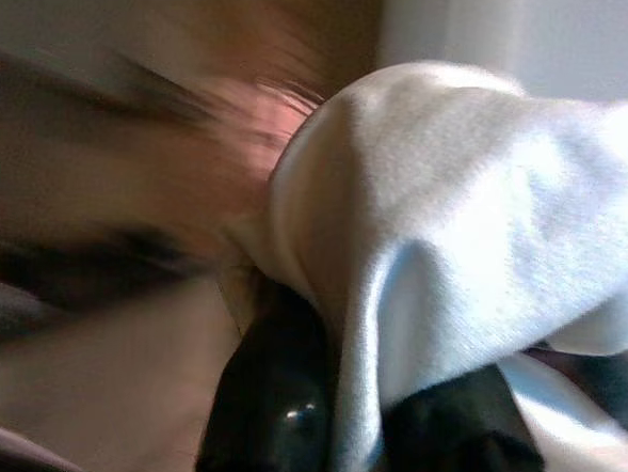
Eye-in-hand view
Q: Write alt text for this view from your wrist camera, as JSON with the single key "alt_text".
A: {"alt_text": "Close-up of pale cloth draped over dark gripper fingers, with a blurred brownish background on the left."}
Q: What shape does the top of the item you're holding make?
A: Its top bulges up into a rounded, dome-like fold.
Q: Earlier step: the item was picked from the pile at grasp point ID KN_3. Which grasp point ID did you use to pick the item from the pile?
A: Grasp point KN_3
Q: From this vantage point, how far off is point (131,153) in centimetres? Leave out the unit.
A: 82.1
Q: The white garment at pixel (457,233) is how far from the camera in centimetres? Leave out the unit.
A: 5.4
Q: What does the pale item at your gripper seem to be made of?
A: Soft fabric
